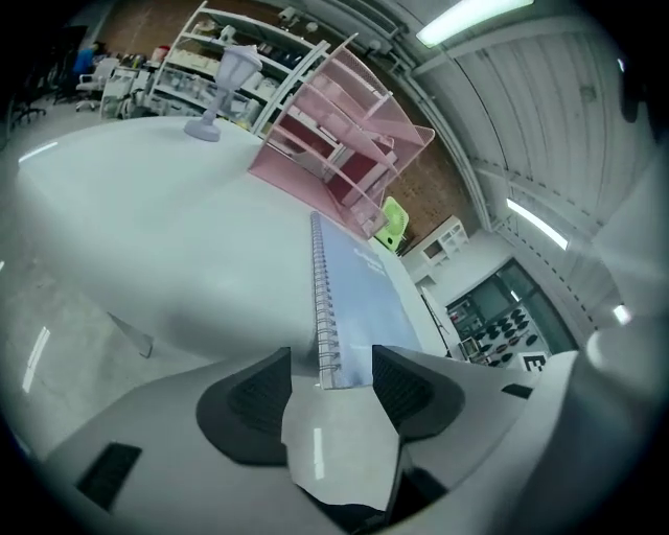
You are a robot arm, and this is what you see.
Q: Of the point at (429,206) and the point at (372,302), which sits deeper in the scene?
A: the point at (429,206)
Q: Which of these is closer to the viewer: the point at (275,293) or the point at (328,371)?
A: the point at (328,371)
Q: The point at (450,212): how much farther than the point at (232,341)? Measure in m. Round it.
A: 2.88 m
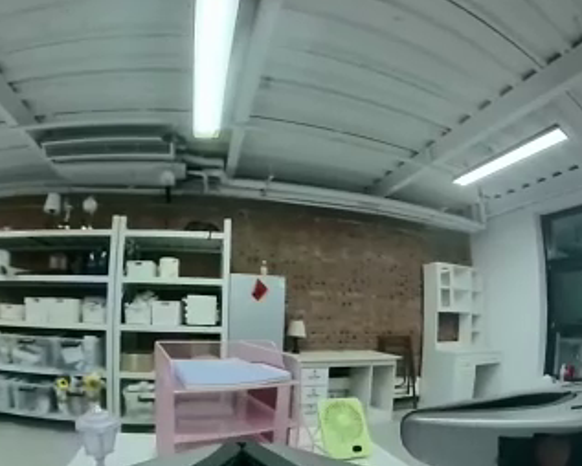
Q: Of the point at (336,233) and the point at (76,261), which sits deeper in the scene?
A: the point at (336,233)
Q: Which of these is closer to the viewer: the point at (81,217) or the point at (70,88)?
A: the point at (70,88)
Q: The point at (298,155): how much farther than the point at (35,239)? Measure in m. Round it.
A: 1.16 m
